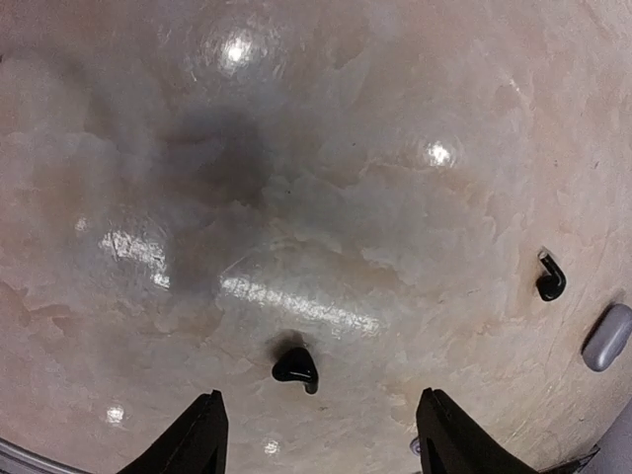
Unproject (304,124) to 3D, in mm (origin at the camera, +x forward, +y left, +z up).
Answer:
(116, 4, 39)

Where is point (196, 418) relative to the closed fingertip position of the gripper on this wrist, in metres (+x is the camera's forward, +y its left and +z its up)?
(-0.018, 0.032, 0.005)

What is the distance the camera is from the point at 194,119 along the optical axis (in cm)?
10.6

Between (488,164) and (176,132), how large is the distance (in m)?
0.13

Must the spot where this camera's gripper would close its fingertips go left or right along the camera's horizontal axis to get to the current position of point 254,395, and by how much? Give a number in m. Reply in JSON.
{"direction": "left", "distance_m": 0.031}

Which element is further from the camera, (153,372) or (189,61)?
(153,372)

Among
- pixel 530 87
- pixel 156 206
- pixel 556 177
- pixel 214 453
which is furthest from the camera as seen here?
pixel 556 177

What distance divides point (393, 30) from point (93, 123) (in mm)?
111

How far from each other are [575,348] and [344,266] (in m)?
0.24

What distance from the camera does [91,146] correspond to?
0.10m

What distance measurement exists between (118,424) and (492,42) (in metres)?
0.25

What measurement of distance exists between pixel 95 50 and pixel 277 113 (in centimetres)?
6.8

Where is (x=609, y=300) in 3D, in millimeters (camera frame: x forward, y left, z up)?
(222, -251, -54)

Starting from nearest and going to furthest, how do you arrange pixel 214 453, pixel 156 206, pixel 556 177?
pixel 214 453, pixel 156 206, pixel 556 177

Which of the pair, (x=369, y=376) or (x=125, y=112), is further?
(x=369, y=376)

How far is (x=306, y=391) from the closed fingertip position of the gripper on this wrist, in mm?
63

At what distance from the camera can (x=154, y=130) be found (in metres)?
0.10

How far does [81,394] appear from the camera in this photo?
129mm

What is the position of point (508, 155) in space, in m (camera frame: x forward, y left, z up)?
(0.142, -0.088, 0.038)

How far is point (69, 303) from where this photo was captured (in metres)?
0.11

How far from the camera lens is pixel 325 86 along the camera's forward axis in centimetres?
11.3

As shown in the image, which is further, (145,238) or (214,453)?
(145,238)

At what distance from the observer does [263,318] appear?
0.14 m

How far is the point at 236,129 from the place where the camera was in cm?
11.1

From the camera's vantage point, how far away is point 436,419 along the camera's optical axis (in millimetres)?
77

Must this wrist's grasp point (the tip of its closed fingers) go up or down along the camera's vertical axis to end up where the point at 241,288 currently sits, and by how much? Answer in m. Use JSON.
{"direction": "up", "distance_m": 0.031}

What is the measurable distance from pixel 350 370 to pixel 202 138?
0.402 feet
